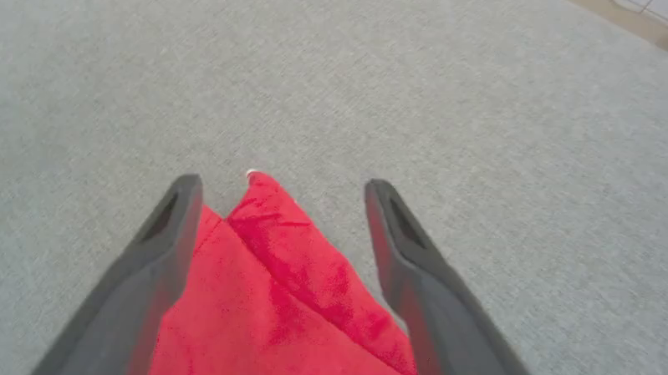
Input: Along the viewing direction, how far away is pixel column 390, row 17 (centimeters)? Format: JSON
Output: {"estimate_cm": 31}
Input: how far away is pixel column 21, row 347 from the camera in this shot
Use centimeters. Format: JSON
Output: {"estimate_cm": 21}
Input: How far is pixel column 360, row 303 from me, looking through this camera (centimeters)? Format: JSON
Output: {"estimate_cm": 21}
Input: what depth is pixel column 30, row 103 at
Use centimeters. Format: JSON
Output: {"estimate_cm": 27}
Input: What depth does the camera see pixel column 630, row 299 at (centimeters)? Format: JSON
Output: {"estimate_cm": 23}
Input: Check whether the distance from the camera to pixel column 4, row 304 exceeds 40 cm. Format: JSON
Output: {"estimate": false}
Input: how far away is pixel column 572, row 289 from the camera in this shot
Use centimeters. Format: JSON
Output: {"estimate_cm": 23}
